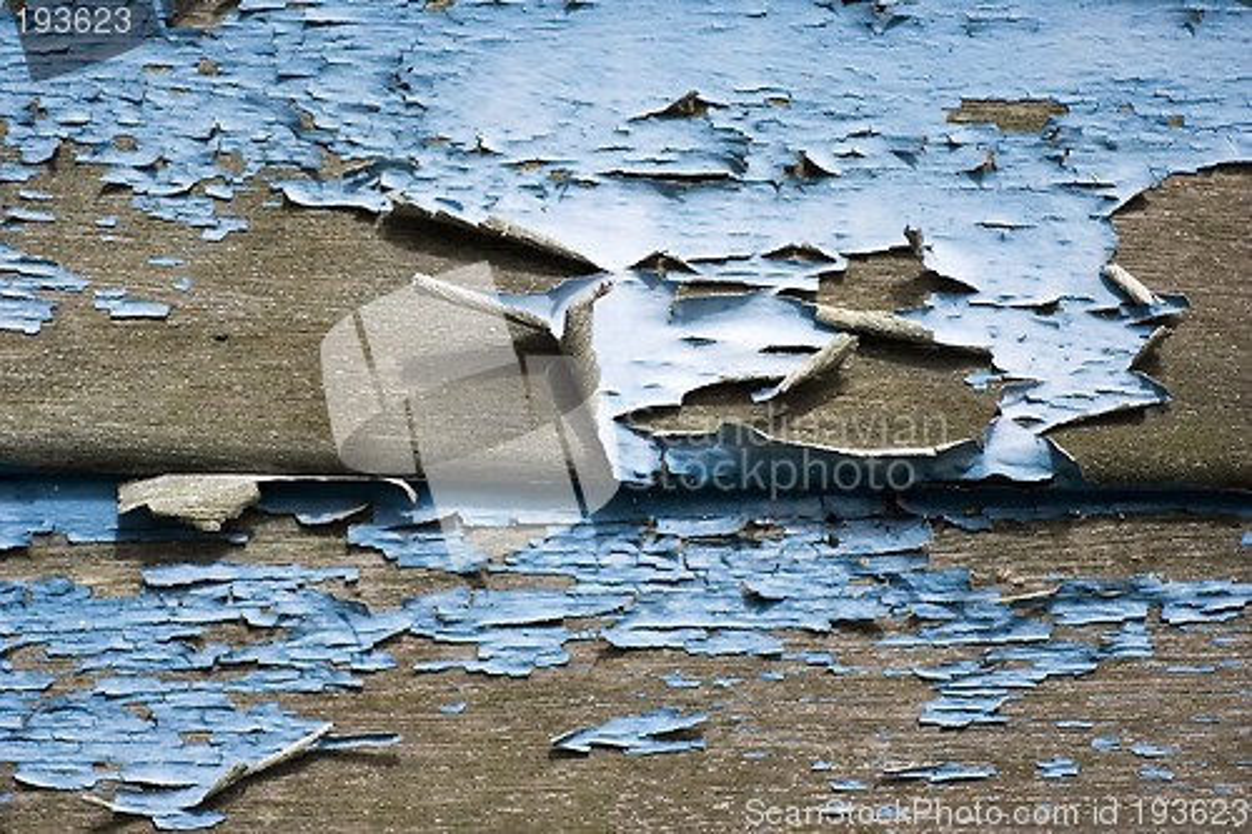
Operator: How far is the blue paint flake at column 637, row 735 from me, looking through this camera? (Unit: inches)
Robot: 17 in
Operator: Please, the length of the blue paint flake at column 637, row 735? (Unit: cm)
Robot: 4 cm
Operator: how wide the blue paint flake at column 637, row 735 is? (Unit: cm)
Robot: 1 cm
